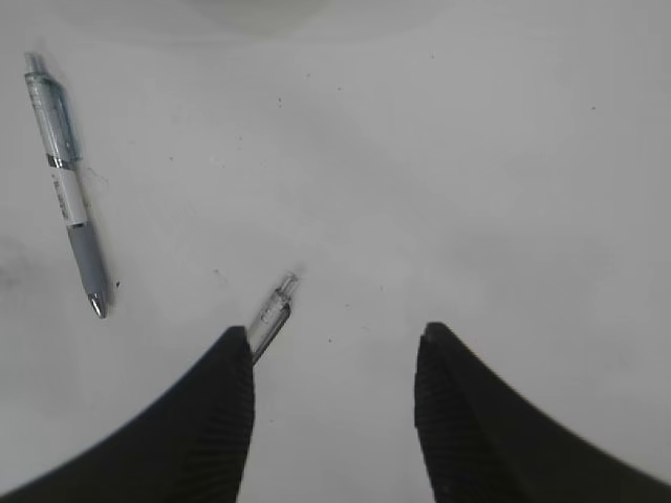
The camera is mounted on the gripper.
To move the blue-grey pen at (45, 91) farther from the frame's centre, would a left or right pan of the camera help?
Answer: Right.
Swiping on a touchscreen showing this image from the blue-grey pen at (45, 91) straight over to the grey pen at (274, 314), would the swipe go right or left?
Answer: Right.
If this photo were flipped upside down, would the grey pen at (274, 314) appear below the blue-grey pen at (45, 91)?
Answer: No.
